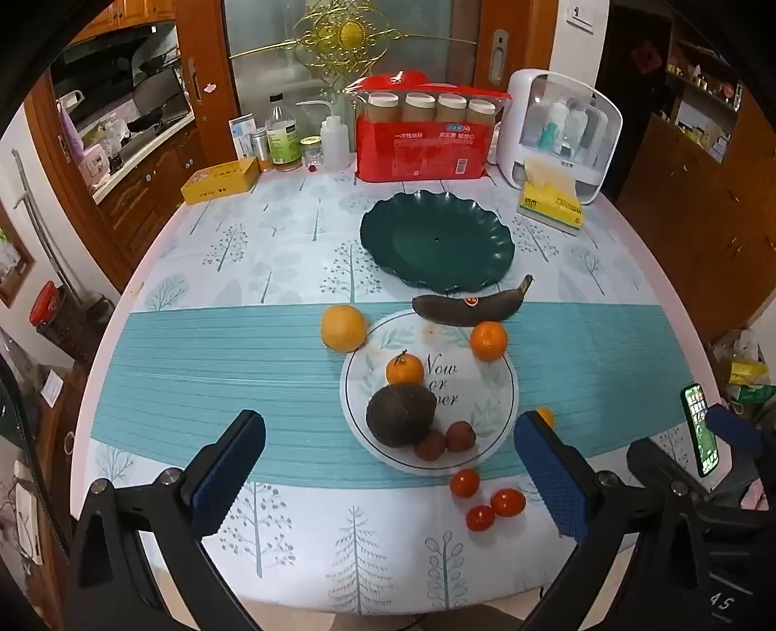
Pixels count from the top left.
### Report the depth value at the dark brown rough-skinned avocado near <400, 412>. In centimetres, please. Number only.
25.1

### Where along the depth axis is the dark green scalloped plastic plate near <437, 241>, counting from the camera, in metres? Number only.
0.447

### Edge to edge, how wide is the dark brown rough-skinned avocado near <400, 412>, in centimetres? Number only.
6.2

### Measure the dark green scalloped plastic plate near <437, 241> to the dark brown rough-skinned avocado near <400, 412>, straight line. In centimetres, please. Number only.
29.4

